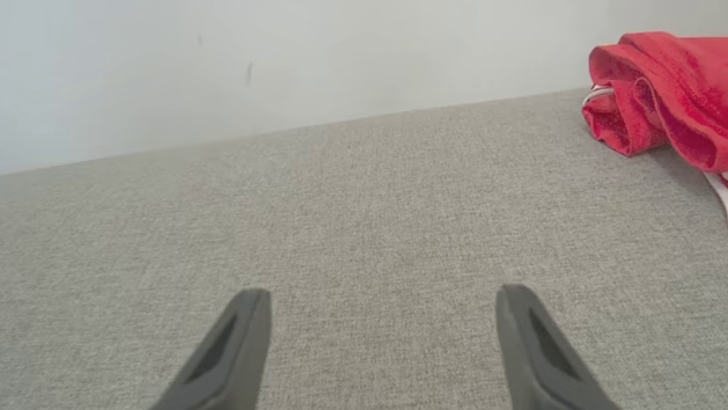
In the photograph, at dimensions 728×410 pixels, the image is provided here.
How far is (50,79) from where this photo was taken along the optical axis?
1.804 feet

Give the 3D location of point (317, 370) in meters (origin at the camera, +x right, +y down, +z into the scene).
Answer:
(-0.015, 0.052, 0.175)

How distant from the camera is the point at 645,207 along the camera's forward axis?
222 mm

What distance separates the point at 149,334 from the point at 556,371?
0.161 meters

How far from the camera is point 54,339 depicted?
210 millimetres

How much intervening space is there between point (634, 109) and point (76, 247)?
0.879 ft

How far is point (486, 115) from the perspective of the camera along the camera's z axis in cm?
34.7

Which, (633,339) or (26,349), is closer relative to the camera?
(633,339)

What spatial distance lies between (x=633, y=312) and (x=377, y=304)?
8.5cm

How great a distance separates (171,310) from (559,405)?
168 mm

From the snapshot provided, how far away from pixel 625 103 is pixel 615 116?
0.014 metres

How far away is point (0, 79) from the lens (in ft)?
1.809

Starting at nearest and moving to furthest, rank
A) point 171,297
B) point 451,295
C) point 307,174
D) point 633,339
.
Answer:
1. point 633,339
2. point 451,295
3. point 171,297
4. point 307,174

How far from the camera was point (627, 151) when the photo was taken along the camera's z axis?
265 millimetres

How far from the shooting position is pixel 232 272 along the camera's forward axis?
0.748 feet

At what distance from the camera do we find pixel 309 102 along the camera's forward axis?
54.6 centimetres

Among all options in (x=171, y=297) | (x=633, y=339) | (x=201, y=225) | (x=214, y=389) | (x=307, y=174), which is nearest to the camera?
(x=214, y=389)

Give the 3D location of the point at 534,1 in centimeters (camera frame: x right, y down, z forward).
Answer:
(14.4, -17.0, 49.7)

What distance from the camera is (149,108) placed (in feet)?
1.826

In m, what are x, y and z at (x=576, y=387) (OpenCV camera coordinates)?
(0.032, 0.027, 0.081)

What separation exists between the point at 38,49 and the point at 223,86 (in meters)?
0.162

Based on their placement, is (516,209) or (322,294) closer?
(322,294)

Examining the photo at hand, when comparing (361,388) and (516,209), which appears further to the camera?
(516,209)
